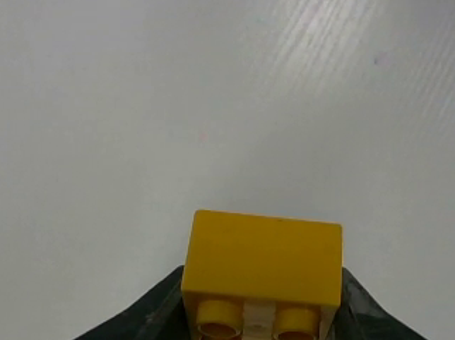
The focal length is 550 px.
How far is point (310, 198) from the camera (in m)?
0.327
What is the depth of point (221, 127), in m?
0.320
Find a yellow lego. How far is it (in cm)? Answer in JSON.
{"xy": [260, 284], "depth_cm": 10.8}
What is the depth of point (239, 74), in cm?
31.3
